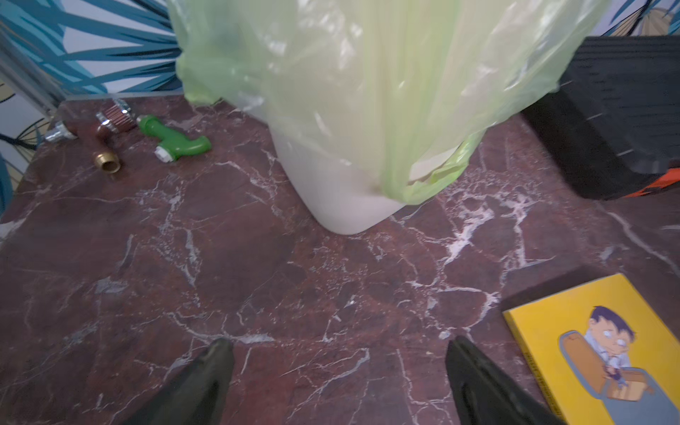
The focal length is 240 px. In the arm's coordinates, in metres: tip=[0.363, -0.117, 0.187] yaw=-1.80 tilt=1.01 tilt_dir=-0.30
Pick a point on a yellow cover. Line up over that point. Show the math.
Yellow cover: pixel (600, 349)
Where the gripper would land: (321, 356)
Error right in the image ≈ 0.290 m
Error up in the image ≈ 0.004 m
Image right, in the arm's axes = (cos(yaw), sin(yaw)) = (cos(-1.80), sin(-1.80)) = (-0.227, -0.974)
Image up, in the arm's axes = (-sin(yaw), cos(yaw)) = (0.974, -0.227)
Move = error right × image right + error up × image up = 0.290 × (-0.227, -0.974) + 0.004 × (0.974, -0.227) = (-0.062, -0.283) m
Goal = tip + move = (0.363, -0.117) + (-0.062, -0.283) = (0.301, -0.400) m
Length of the move = √((-0.062)² + (-0.283)²) = 0.290 m
Already lined up (within 0.02 m)? 0.290 ≥ 0.02, so no
